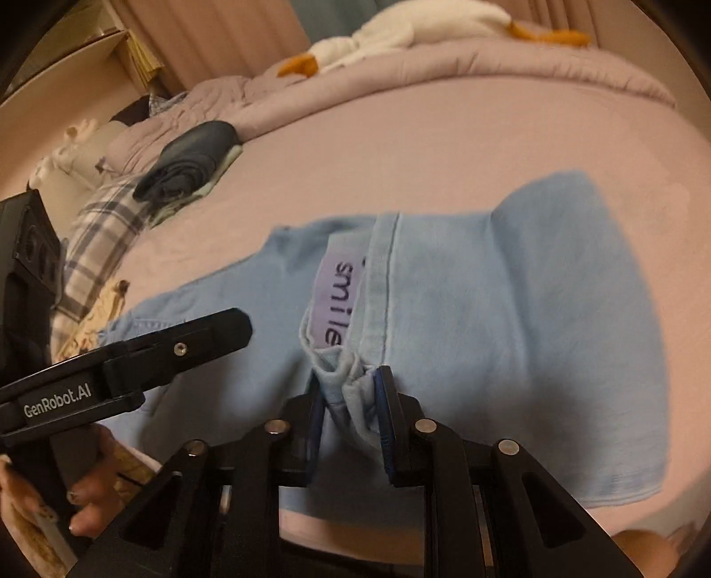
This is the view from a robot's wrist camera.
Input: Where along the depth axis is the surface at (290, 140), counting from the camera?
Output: 44.1cm
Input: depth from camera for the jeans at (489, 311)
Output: 11.7cm
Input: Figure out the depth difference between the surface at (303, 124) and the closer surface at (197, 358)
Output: 38.3cm
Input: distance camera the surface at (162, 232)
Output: 45.5cm
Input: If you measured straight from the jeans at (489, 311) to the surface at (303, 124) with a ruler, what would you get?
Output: 55.3cm
